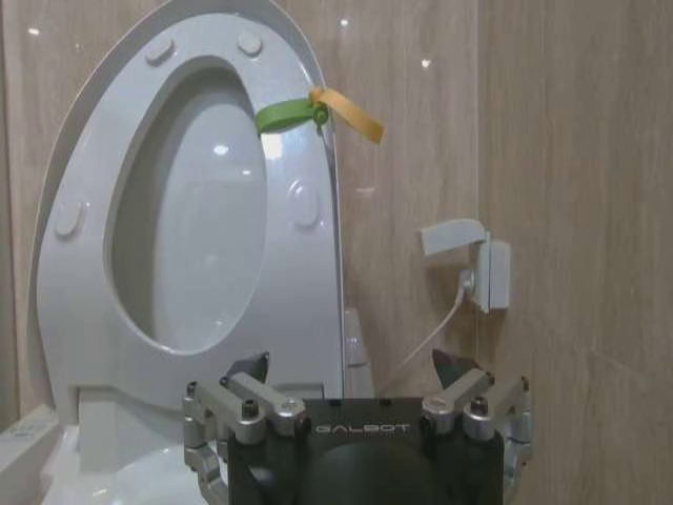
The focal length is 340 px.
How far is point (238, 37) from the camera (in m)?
0.480
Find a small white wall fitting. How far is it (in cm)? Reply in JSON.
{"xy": [449, 236], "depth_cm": 62.9}
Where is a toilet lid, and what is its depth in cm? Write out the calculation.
Location: (187, 242)
Edge pixels: (40, 215), (334, 200)
Size in pixels = sqrt((334 - 40)**2 + (215 - 200)**2) = 294 px
Real size ~ 37.9 cm
Distance = focal length * real size / size in pixels = 340 * 37.9 / 294 = 43.8 cm
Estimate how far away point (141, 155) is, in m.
0.469
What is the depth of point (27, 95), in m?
0.778
